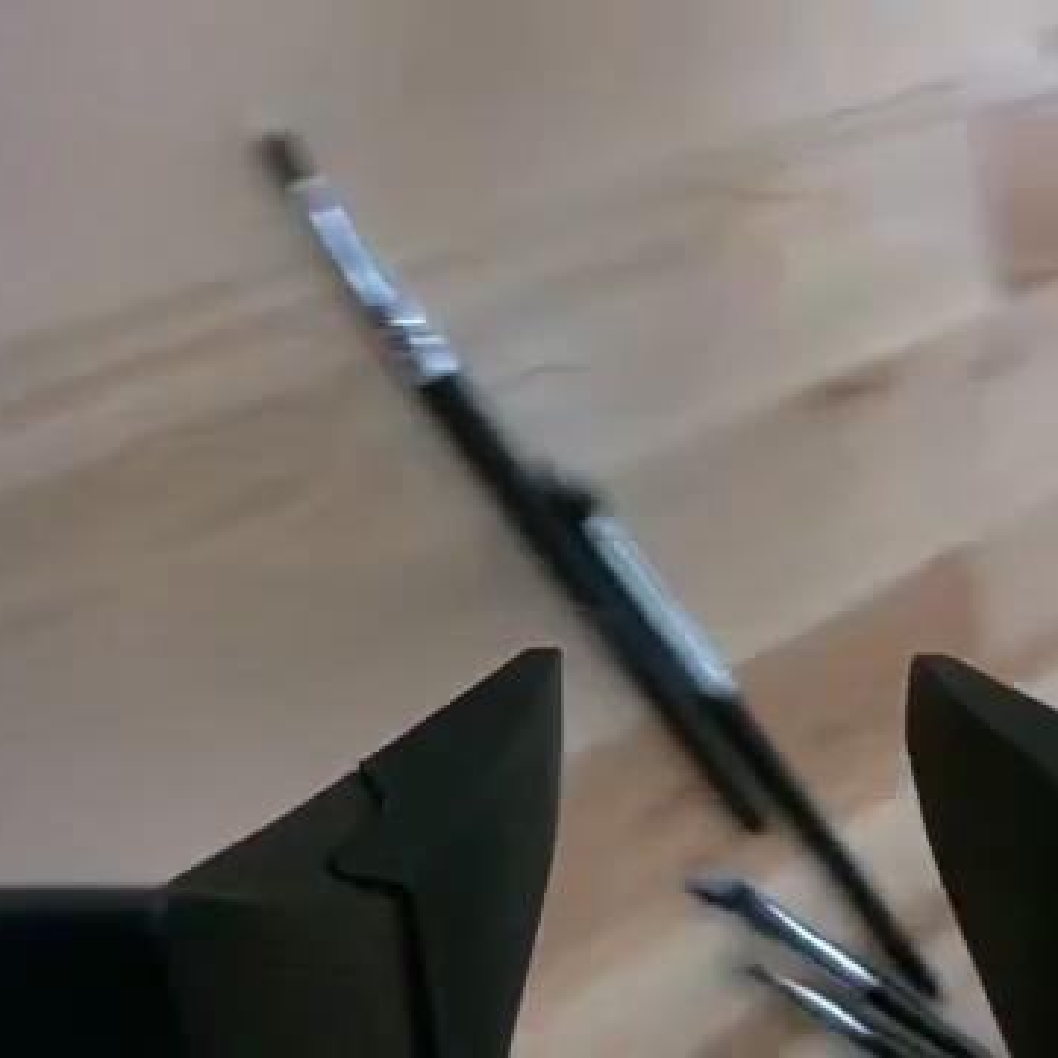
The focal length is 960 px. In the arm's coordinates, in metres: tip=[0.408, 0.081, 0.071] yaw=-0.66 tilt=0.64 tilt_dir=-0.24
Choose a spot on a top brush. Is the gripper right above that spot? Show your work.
Top brush: pixel (536, 506)
Where the gripper would land: (523, 629)
Gap right in the image ≈ 0.002 m
Gap up in the image ≈ 0.020 m
Image right, in the arm's axes = (cos(yaw), sin(yaw)) = (cos(-0.66), sin(-0.66)) = (0.790, -0.613)
Image up, in the arm's axes = (-sin(yaw), cos(yaw)) = (0.613, 0.790)
Move = gap right × image right + gap up × image up = 0.002 × (0.790, -0.613) + 0.020 × (0.613, 0.790) = (0.014, 0.015) m
Target = tip + move = (0.408, 0.081) + (0.014, 0.015) = (0.422, 0.096) m
Distance to move = √(0.014² + 0.015²) = 0.021 m
Lined up (within 0.02 m)? 0.021 ≥ 0.02, so no
